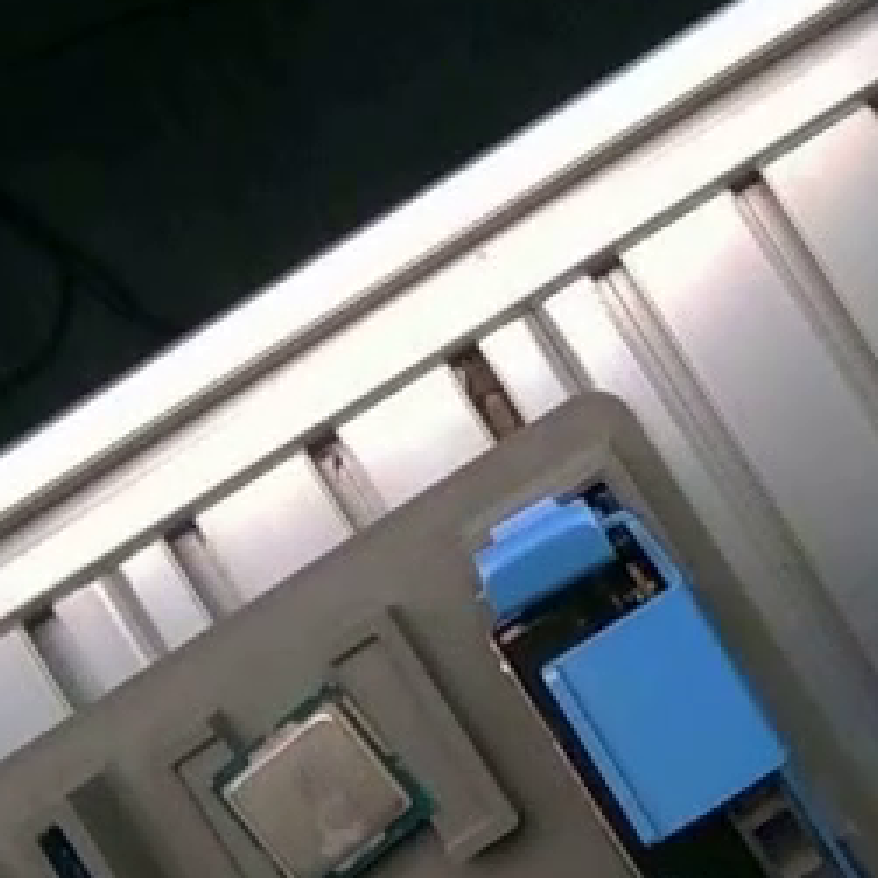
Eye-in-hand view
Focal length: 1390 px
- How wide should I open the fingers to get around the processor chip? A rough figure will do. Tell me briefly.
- 34 mm wide.
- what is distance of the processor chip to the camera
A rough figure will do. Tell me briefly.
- 310 mm from the camera.
